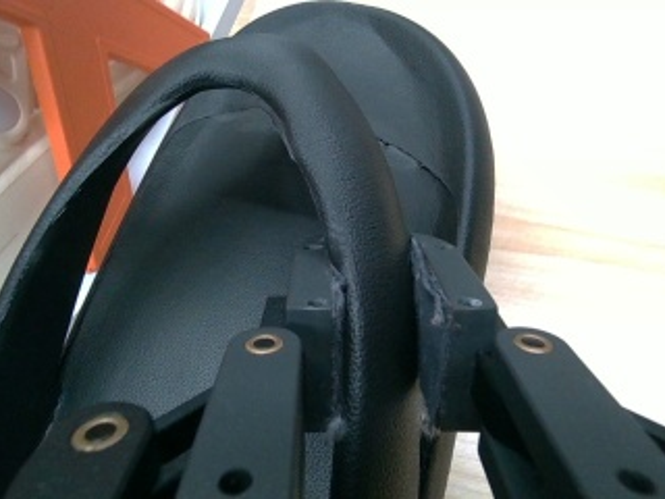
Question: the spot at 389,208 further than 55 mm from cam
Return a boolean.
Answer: True

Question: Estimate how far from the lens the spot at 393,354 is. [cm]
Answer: Approximately 8.5 cm

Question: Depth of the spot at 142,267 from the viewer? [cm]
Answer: Approximately 17.3 cm

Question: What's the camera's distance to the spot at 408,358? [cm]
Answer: Approximately 8.7 cm

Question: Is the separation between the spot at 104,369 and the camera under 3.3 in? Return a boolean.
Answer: False

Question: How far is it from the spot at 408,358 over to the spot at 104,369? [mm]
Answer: Approximately 121 mm

